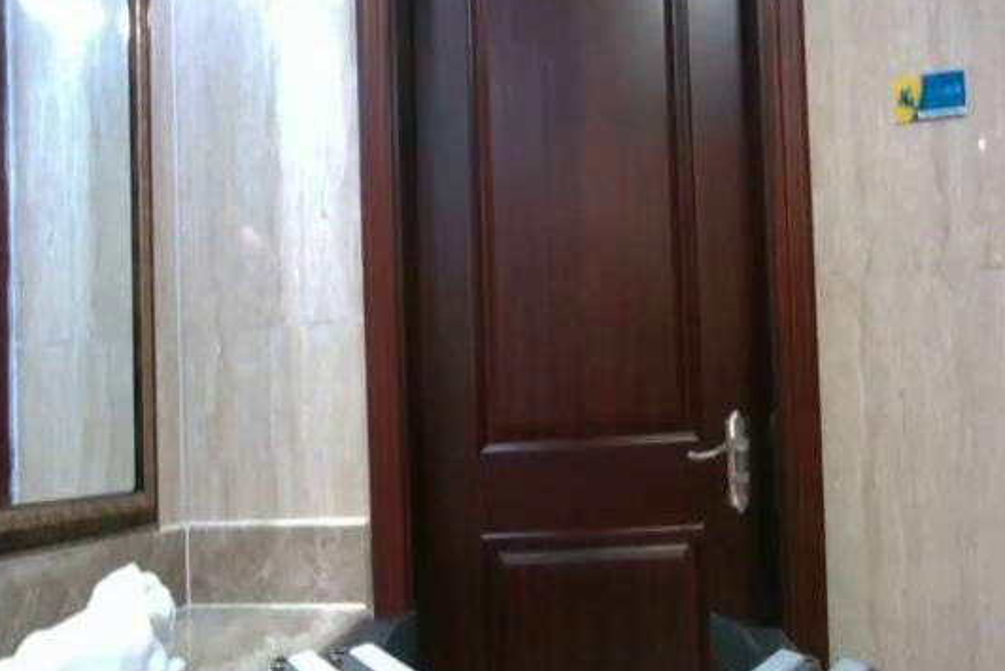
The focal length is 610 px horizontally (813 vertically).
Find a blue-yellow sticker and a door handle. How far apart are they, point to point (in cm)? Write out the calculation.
Blue-yellow sticker: at (926, 97), depth ≈ 110.2 cm
Door handle: at (737, 447), depth ≈ 119.5 cm
Difference in the image plane ≈ 57.0 cm
Depth difference = 119.5 − 110.2 = 9.3 cm
Distance = √(difference in the image plane² + depth difference²) = √(57.0² + 9.3²) = 57.8 cm
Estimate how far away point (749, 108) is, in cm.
119.5
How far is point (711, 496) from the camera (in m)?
1.210
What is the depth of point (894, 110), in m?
1.106
